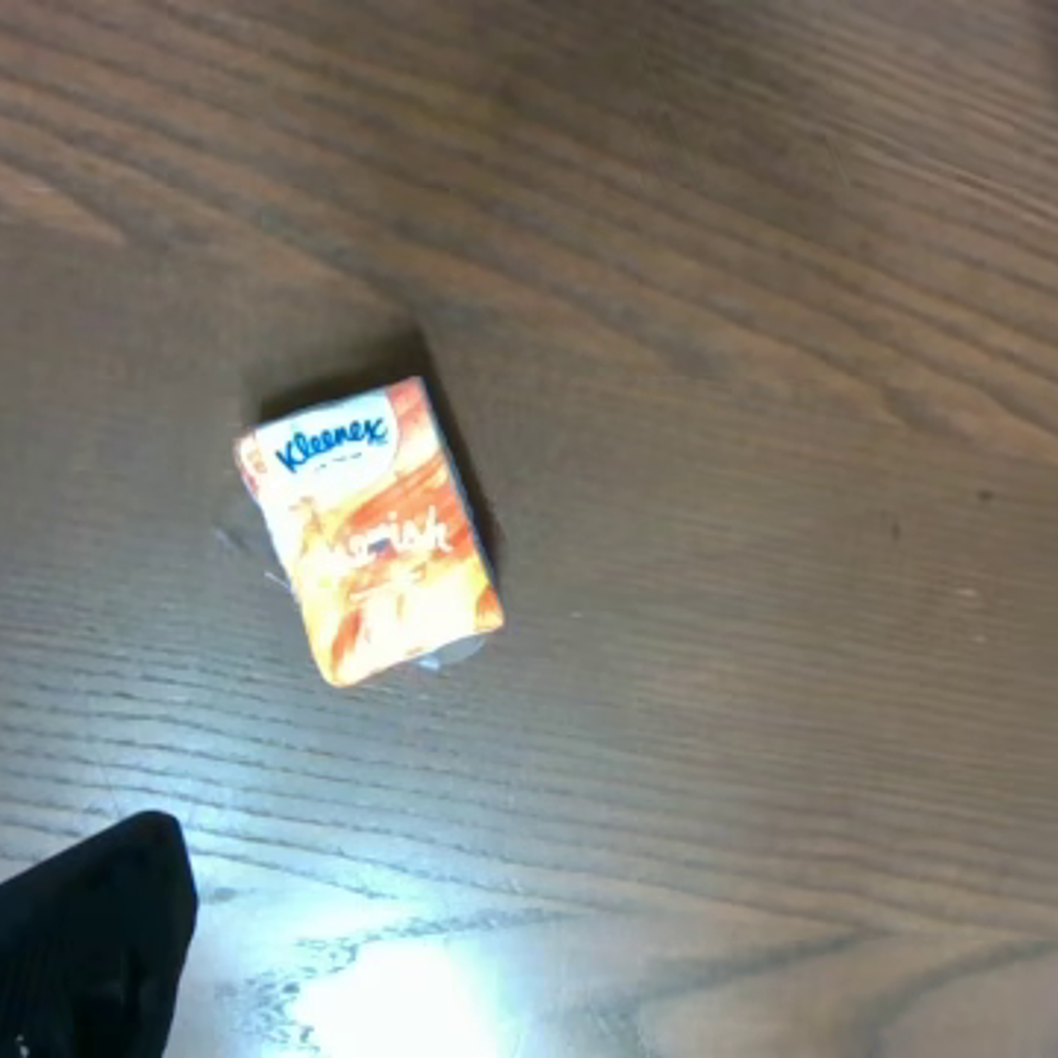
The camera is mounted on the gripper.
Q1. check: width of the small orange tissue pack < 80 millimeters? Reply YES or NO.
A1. YES

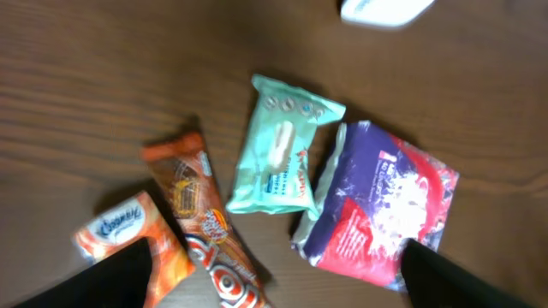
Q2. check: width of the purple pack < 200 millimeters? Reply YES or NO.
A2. YES

